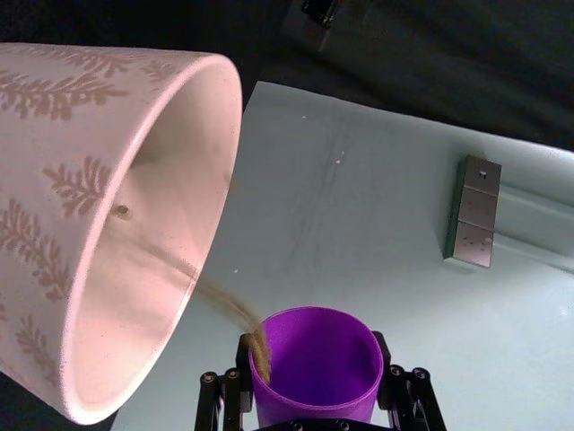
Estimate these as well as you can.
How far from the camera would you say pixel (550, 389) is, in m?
0.730 m, roughly.
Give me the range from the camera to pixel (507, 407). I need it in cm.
Approximately 71.1 cm.
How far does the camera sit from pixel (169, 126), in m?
I'd say 0.167 m.
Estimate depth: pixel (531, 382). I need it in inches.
Maybe 28.7 in.
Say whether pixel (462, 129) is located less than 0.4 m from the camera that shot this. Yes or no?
no
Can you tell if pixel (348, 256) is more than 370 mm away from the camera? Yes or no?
yes
